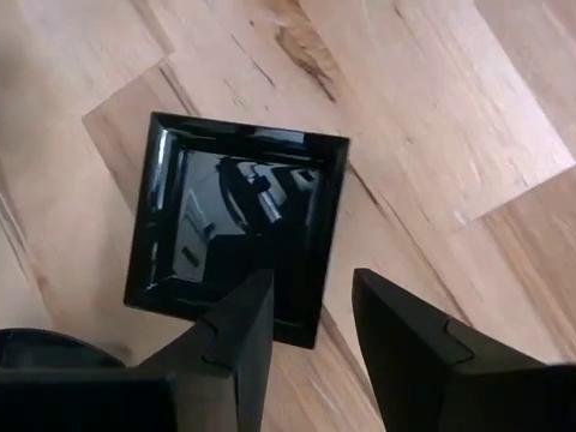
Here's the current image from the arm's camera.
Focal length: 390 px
> how far r the fingers from the square mini plate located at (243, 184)
[centimeters] Use a full sentence.
Measured at the fingertips, my distance to the square mini plate is 4.4 cm.
